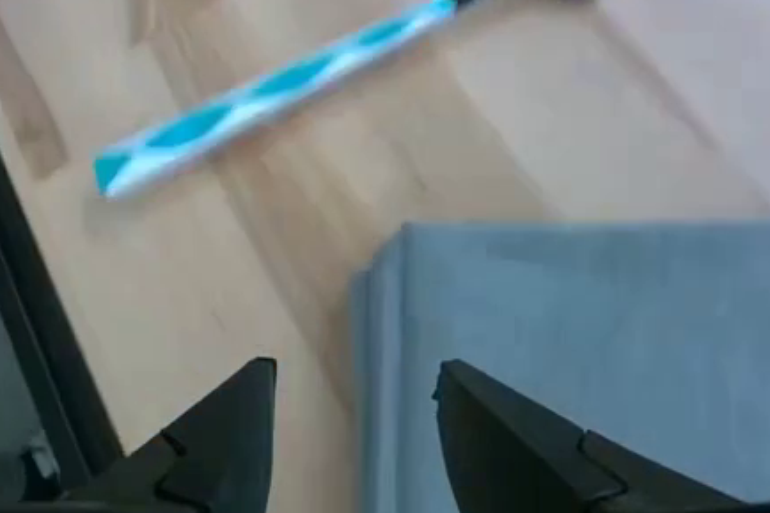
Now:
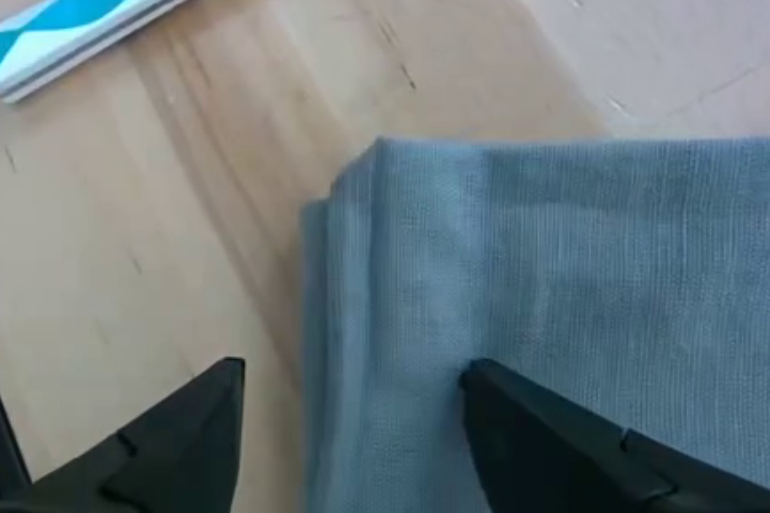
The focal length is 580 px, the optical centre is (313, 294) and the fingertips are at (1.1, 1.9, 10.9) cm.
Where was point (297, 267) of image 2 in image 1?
[346, 317]
